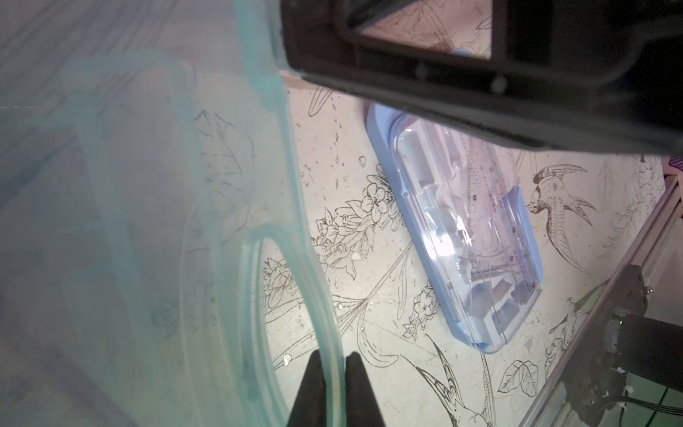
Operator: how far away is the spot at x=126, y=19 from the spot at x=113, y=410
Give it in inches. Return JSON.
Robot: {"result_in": 6.4}
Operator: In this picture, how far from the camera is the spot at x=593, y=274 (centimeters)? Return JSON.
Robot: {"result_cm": 32.9}
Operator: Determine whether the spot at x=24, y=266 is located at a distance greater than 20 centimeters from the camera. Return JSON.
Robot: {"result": false}
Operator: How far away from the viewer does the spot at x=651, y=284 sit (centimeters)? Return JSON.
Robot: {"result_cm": 39.4}
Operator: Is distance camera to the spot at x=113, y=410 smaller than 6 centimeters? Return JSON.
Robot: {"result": false}
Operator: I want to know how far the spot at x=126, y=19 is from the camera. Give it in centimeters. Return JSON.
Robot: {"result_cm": 11.8}
